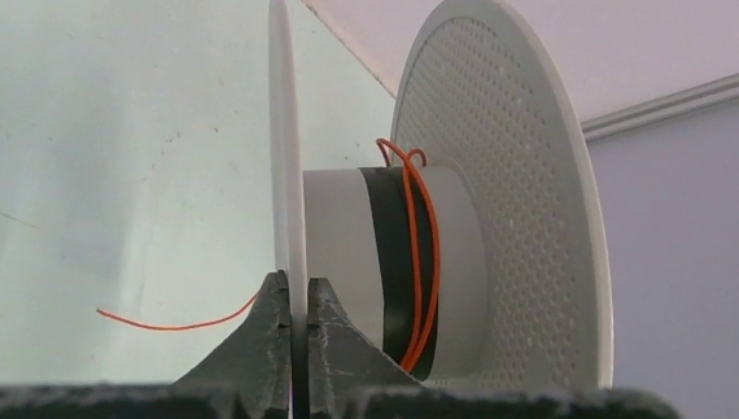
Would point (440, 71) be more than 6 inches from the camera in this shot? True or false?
True

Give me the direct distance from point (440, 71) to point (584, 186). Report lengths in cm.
9.4 centimetres

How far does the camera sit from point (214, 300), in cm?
41.9 centimetres

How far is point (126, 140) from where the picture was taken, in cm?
38.2 centimetres

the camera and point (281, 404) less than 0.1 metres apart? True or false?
True

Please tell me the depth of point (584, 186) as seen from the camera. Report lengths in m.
0.136 metres

